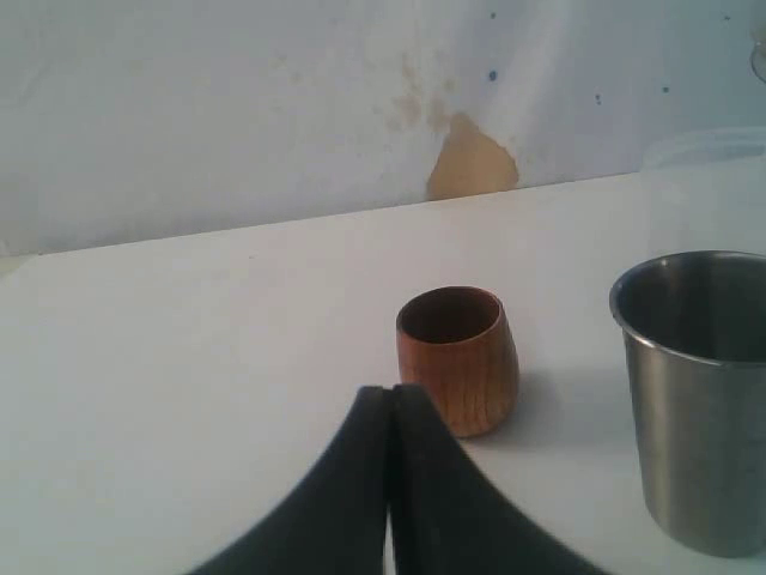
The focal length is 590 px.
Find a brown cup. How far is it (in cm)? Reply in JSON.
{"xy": [457, 357], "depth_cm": 32.2}
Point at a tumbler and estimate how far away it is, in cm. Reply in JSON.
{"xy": [700, 397], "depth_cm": 22.2}
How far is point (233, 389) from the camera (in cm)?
44.8
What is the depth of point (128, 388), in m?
0.477
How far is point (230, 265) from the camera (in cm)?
66.1
